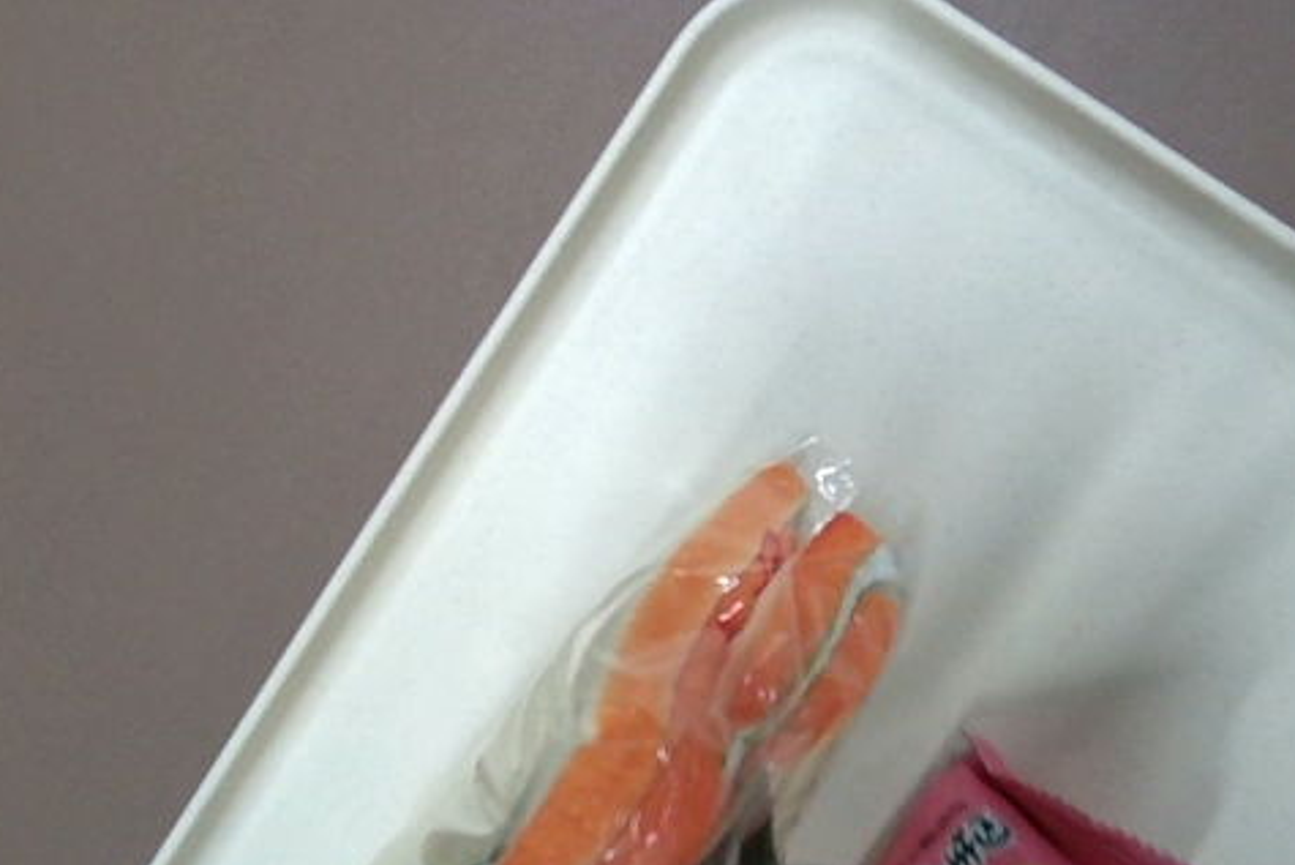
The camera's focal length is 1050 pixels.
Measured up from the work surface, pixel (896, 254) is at 0.000 m.
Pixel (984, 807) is 0.022 m above the work surface.
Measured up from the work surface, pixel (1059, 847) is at 0.033 m.
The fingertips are 0.068 m off the work surface.
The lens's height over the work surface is 0.217 m.
